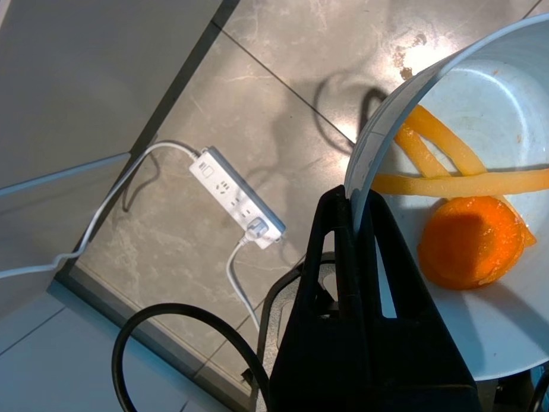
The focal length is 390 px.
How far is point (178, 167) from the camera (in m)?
0.763
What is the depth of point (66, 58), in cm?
37.3
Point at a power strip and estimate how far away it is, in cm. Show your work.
Location: (220, 180)
Edges: (199, 156), (276, 240)
Size in pixels = √((276 - 199)² + (240 - 156)²) = 114 px
Real size ≈ 21.4 cm
Distance = focal length · real size / size in pixels = 390 · 21.4 / 114 = 73.2 cm
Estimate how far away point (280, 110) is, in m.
0.697
